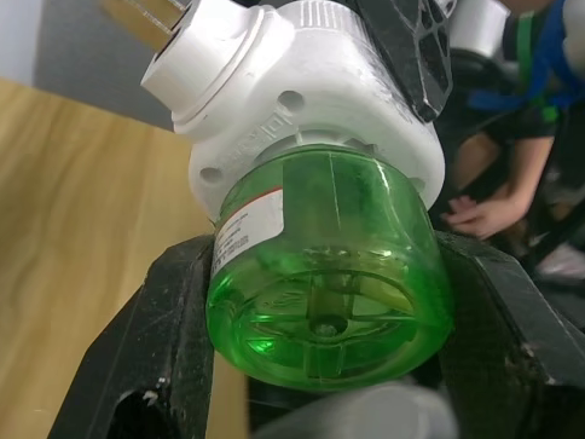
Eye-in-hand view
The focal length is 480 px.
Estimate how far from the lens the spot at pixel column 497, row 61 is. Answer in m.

0.257 m

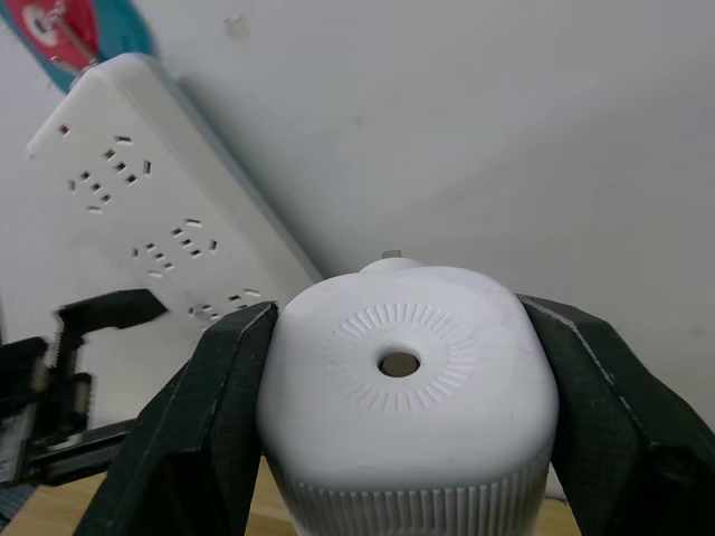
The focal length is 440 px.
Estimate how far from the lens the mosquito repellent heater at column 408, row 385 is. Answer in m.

0.077 m

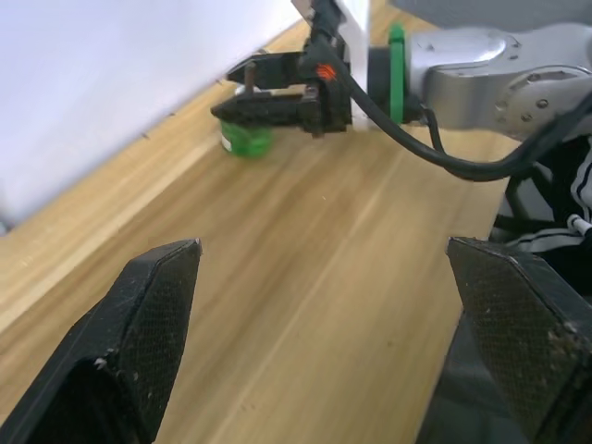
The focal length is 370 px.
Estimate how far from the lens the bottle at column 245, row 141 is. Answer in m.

0.306 m

